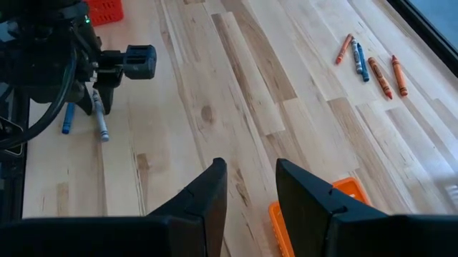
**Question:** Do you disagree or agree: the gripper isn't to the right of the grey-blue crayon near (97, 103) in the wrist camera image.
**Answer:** Disagree

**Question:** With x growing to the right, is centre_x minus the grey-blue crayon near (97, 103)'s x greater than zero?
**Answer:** Yes

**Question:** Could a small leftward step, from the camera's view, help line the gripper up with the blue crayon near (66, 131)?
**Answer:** Yes

